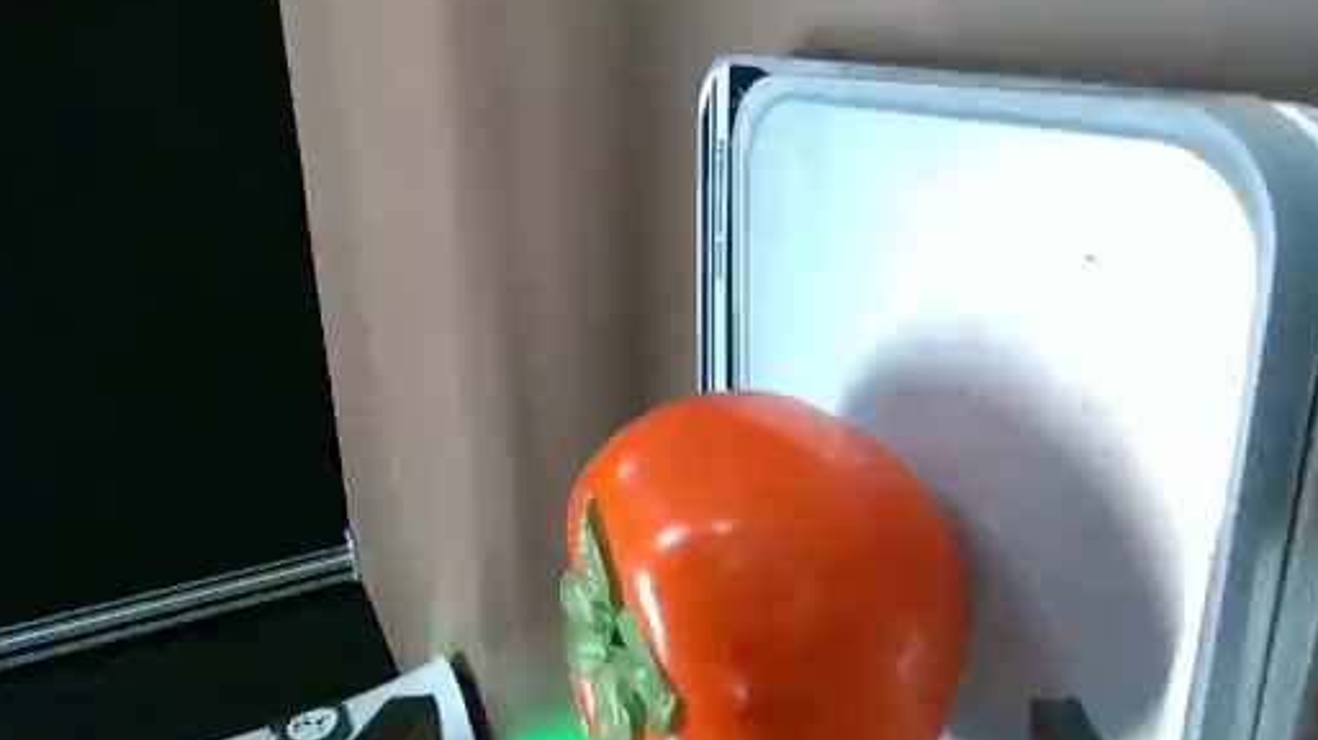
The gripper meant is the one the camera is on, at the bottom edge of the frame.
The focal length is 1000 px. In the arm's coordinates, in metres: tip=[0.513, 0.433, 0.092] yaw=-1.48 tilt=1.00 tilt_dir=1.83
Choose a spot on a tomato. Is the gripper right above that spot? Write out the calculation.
Tomato: at (766, 623)
Where the gripper would land: (821, 677)
Gap right in the picture ≈ -0.005 m
Gap up in the picture ≈ 0.010 m
Picture right, in the arm's axes = (cos(yaw), sin(yaw)) = (cos(-1.48), sin(-1.48)) = (0.091, -0.996)
Picture up, in the arm's axes = (-sin(yaw), cos(yaw)) = (0.996, 0.091)
Move = gap right · picture right + gap up · picture up = -0.005 · (0.091, -0.996) + 0.010 · (0.996, 0.091) = (0.010, 0.006) m
Goal = tip + move = (0.513, 0.433) + (0.010, 0.006) = (0.523, 0.439) m
Length of the move = √(0.010² + 0.006²) = 0.012 m
Lined up (within 0.02 m)? 0.012 < 0.02, so yes
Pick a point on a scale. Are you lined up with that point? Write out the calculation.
Scale: at (1049, 330)
Where the gripper would land: (821, 677)
Gap right in the picture ≈ 0.003 m
Gap up in the picture ≈ 0.053 m
Picture right, in the arm's axes = (cos(yaw), sin(yaw)) = (cos(-1.48), sin(-1.48)) = (0.091, -0.996)
Picture up, in the arm's axes = (-sin(yaw), cos(yaw)) = (0.996, 0.091)
Move = gap right · picture right + gap up · picture up = 0.003 · (0.091, -0.996) + 0.053 · (0.996, 0.091) = (0.053, 0.002) m
Goal = tip + move = (0.513, 0.433) + (0.053, 0.002) = (0.566, 0.435) m
Length of the move = √(0.053² + 0.002²) = 0.053 m
Lined up (within 0.02 m)? 0.053 ≥ 0.02, so no
